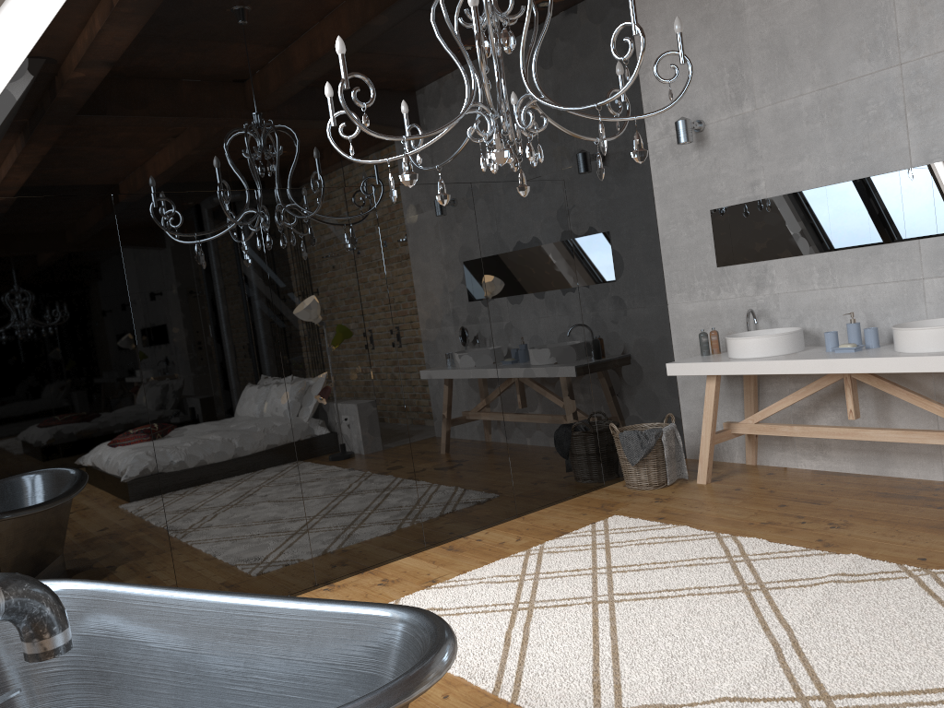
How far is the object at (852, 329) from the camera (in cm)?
453.2
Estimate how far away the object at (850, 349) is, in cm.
443.1
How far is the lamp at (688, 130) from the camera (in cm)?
524.9
